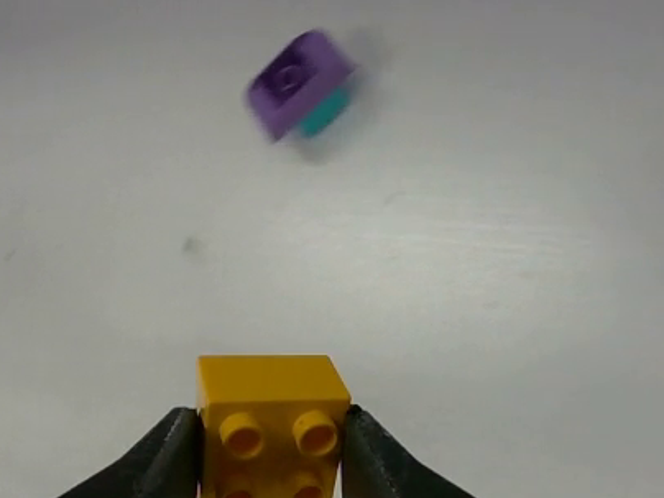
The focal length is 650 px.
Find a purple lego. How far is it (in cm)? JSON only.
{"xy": [309, 71], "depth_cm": 36.5}
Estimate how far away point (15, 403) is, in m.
0.516
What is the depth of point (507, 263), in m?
0.330
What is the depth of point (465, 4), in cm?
36.0
